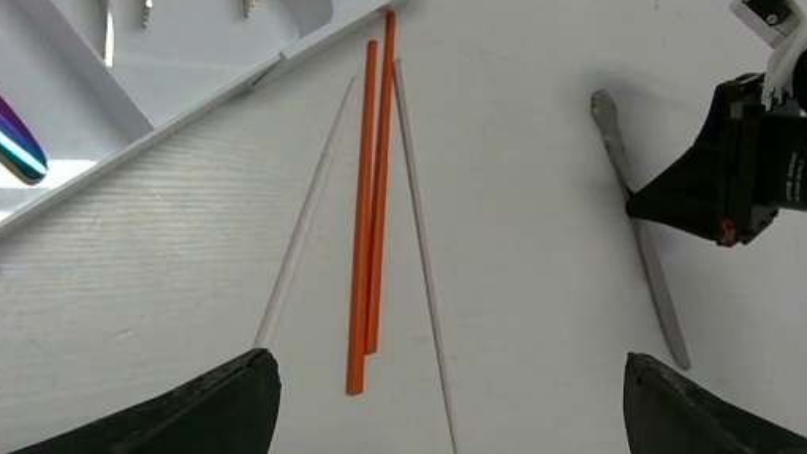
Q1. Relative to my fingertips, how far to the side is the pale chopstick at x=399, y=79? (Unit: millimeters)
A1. 36mm left

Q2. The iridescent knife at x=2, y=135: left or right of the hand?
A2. left

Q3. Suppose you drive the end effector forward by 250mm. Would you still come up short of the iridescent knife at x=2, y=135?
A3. no

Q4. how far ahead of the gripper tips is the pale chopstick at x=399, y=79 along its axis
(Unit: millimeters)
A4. 229mm

